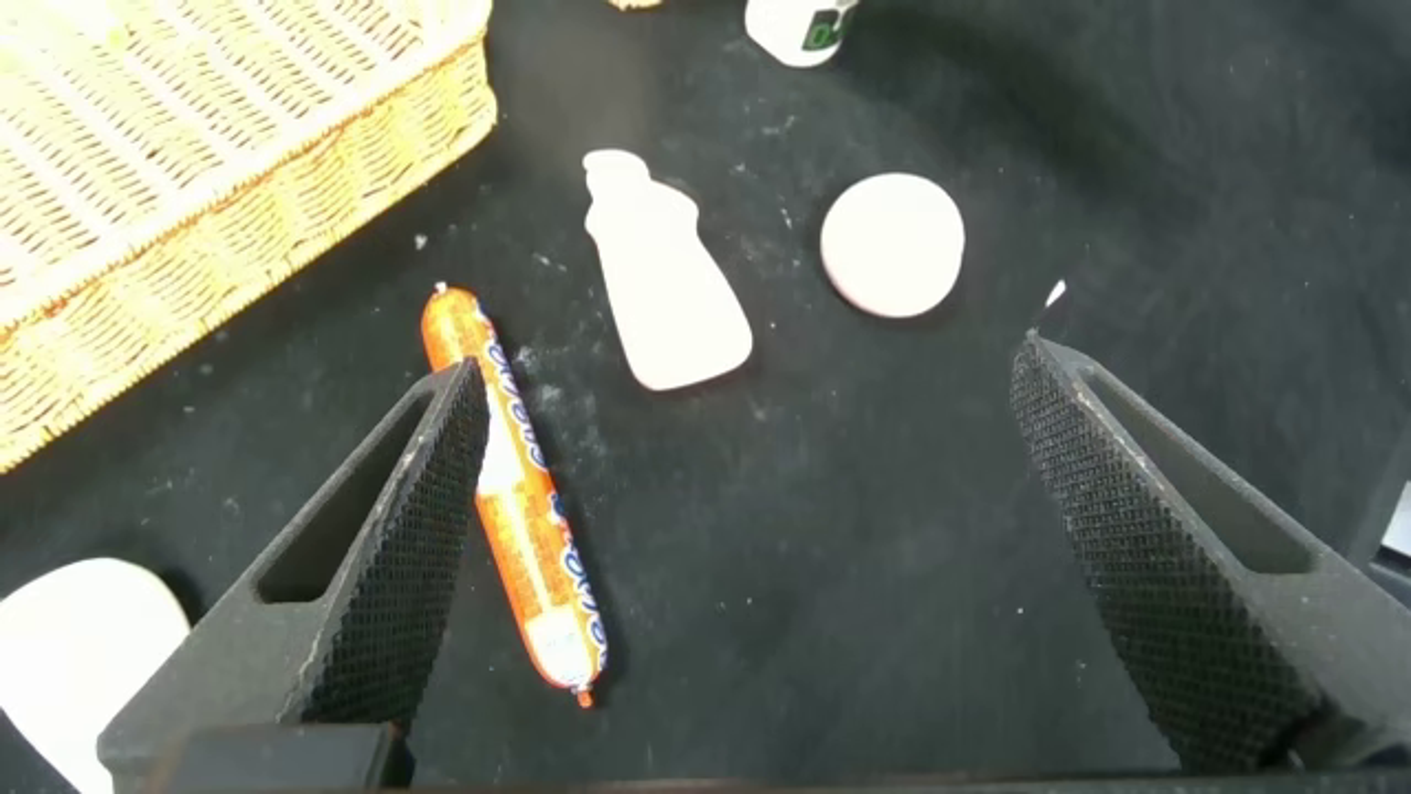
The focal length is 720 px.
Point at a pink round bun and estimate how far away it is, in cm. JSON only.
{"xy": [894, 243], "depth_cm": 33.1}
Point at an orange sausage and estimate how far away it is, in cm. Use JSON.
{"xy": [510, 519], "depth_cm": 26.3}
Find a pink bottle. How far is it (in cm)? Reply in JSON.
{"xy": [662, 287], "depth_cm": 30.8}
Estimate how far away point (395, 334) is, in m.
0.307
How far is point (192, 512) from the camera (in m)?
0.269
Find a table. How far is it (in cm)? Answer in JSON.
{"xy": [748, 442], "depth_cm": 31.4}
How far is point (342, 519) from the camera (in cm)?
8.6
